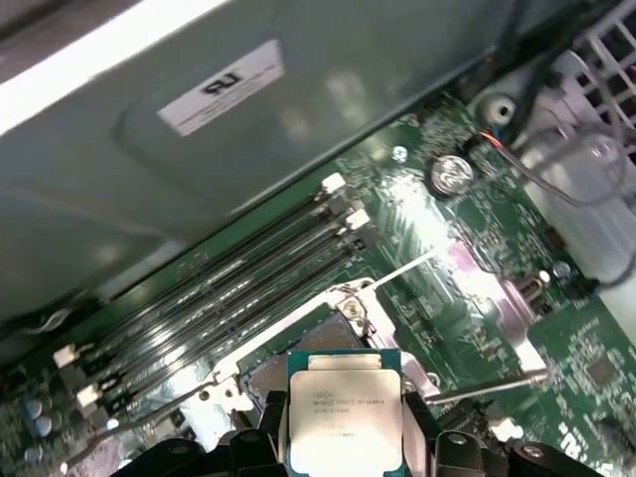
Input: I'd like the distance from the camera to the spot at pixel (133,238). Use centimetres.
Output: 14.8cm
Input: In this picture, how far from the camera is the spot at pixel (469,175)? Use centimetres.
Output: 19.5cm
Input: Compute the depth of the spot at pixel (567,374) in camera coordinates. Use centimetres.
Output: 19.4cm
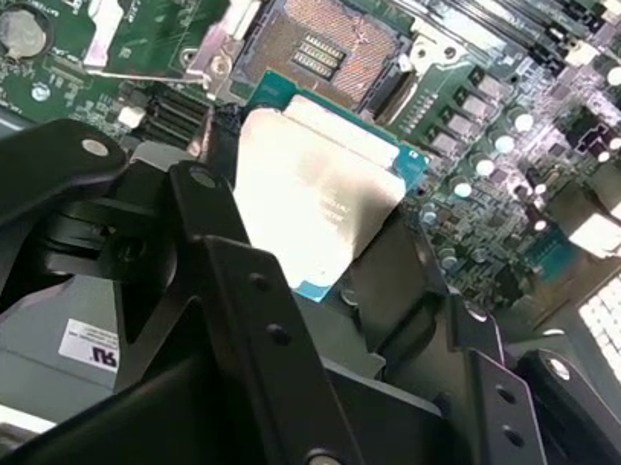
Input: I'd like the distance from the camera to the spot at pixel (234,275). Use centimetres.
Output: 8.7cm
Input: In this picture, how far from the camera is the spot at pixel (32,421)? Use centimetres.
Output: 16.5cm
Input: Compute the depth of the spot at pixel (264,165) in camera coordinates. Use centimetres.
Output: 14.5cm
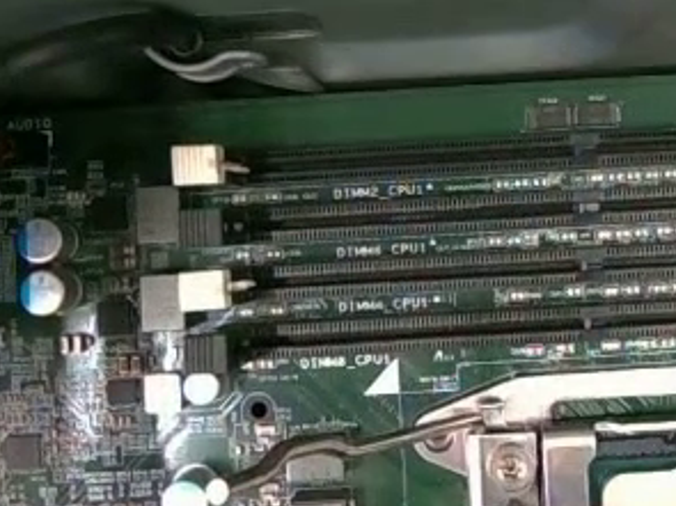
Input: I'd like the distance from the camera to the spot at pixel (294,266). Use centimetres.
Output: 16.5cm
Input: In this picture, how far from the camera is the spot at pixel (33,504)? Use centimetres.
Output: 17.4cm
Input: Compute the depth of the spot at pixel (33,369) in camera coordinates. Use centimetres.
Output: 17.4cm
